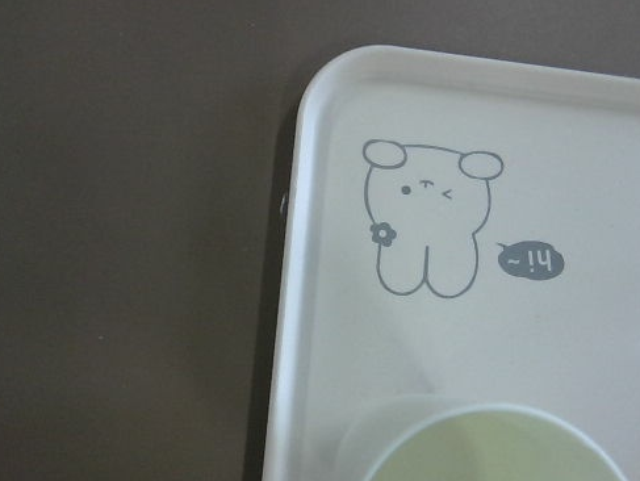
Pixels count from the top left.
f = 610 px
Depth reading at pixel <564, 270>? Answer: About 25.9 cm.
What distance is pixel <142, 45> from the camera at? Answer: About 24.4 cm.
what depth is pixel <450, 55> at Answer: About 25.4 cm.
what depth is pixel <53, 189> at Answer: About 23.4 cm.
